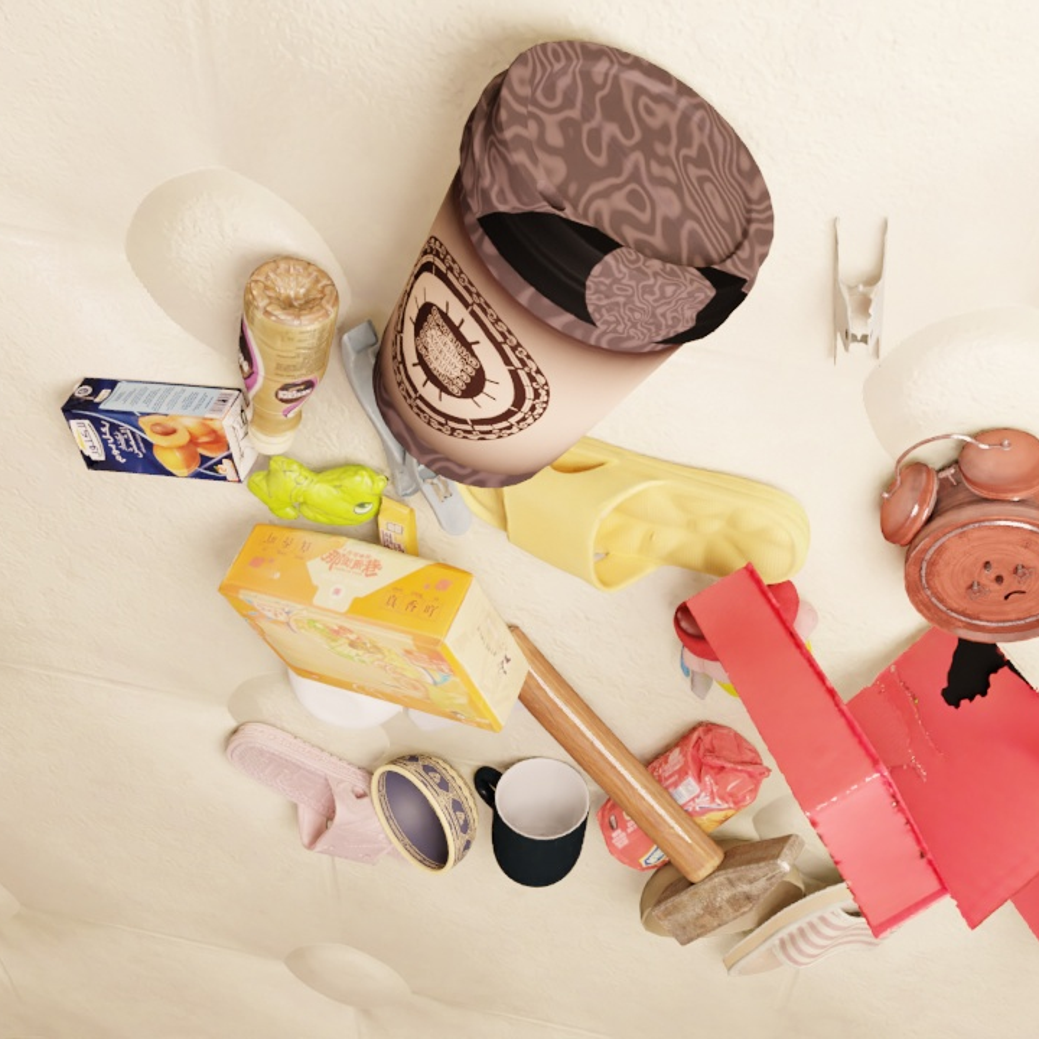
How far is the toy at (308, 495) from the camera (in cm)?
97.9
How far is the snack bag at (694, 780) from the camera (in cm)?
113.7
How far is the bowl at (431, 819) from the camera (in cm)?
121.8
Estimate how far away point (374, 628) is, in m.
0.969
